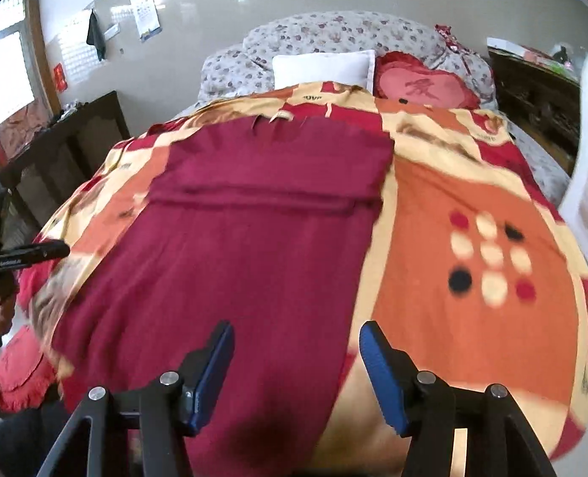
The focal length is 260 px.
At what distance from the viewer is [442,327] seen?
210 mm

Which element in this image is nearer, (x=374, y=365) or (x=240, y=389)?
(x=374, y=365)

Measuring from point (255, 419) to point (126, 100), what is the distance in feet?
7.01

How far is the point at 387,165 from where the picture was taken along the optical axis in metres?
0.35

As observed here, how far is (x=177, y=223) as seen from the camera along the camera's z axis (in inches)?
13.45

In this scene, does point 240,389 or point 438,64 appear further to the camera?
point 438,64

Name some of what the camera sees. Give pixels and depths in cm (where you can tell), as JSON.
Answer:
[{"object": "white pillow", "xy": [325, 66], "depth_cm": 85.2}, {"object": "dark red garment", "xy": [248, 235], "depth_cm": 29.7}, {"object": "patchwork bedspread", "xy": [473, 196], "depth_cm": 30.7}, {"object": "red heart cushion", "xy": [422, 85], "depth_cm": 75.3}, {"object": "dark table", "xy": [62, 146]}, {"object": "floral headboard", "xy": [333, 31]}]

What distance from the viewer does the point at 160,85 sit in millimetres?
1365

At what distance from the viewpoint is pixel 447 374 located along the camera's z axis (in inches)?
7.06

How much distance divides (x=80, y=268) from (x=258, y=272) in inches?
12.40

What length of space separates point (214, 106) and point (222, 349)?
0.69 m

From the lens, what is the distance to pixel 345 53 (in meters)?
0.84

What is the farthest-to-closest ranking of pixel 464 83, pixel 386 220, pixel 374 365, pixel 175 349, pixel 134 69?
pixel 134 69 > pixel 464 83 > pixel 386 220 > pixel 175 349 > pixel 374 365

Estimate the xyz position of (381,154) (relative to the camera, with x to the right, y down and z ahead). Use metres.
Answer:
(0.129, -0.126, 0.361)

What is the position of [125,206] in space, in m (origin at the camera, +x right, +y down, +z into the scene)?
(-0.314, -0.067, 0.413)

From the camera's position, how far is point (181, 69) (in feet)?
4.21

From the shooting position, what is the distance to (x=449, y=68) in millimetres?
770

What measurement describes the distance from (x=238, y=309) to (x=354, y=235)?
0.466 ft
